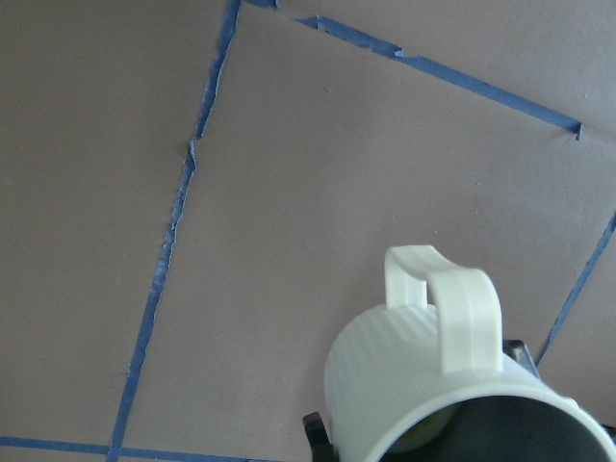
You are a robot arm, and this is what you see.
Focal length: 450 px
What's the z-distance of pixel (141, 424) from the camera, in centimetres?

39.7 cm.

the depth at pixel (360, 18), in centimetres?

31.7 cm.

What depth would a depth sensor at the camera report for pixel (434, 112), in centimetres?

35.3 cm.

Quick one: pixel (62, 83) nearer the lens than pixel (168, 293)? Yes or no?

Yes.

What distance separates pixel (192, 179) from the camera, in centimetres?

33.1 cm.

